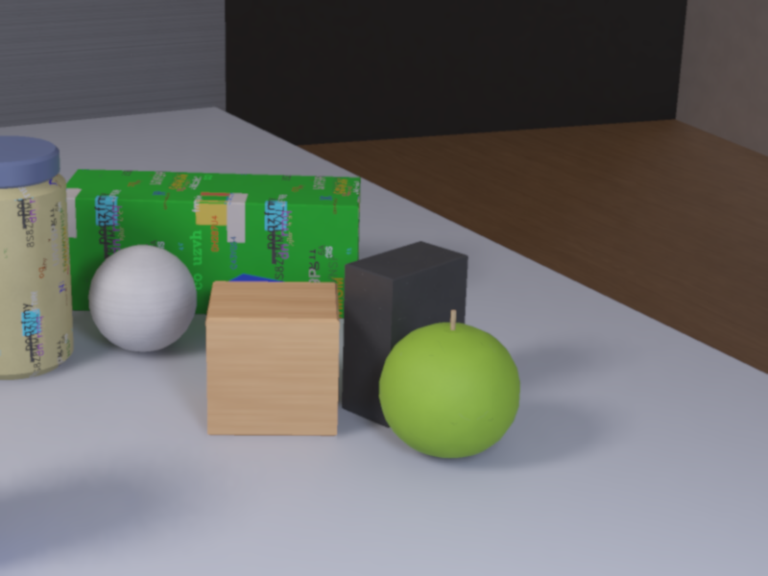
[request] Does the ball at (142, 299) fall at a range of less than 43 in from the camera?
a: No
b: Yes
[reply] b
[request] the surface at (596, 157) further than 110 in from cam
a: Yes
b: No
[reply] a
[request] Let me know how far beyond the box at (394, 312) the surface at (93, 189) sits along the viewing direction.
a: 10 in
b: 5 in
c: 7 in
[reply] c
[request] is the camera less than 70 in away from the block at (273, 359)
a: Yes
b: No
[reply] a
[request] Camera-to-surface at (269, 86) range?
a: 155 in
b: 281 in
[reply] a
